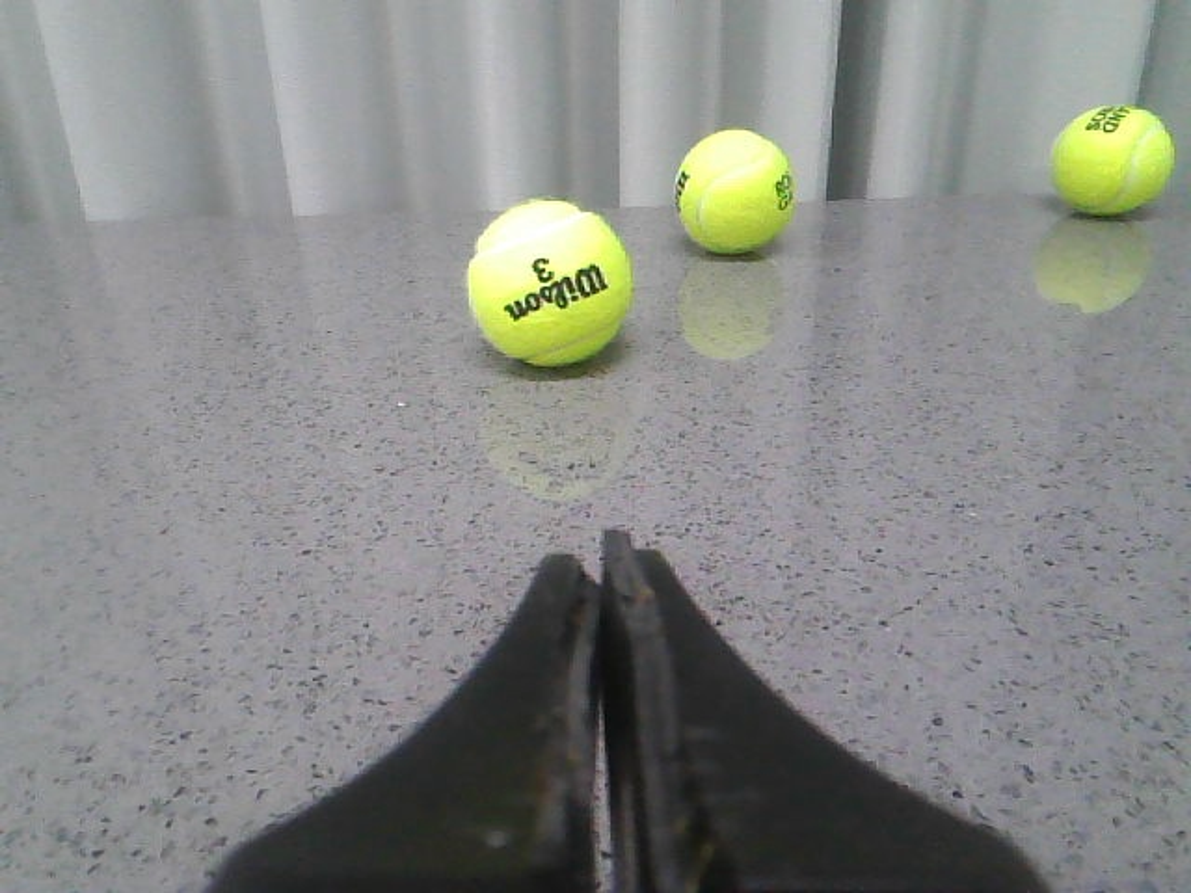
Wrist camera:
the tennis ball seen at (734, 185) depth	47cm
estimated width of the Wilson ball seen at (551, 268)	6cm
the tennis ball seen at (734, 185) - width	6cm
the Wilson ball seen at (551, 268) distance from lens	35cm
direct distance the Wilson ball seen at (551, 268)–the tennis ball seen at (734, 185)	17cm
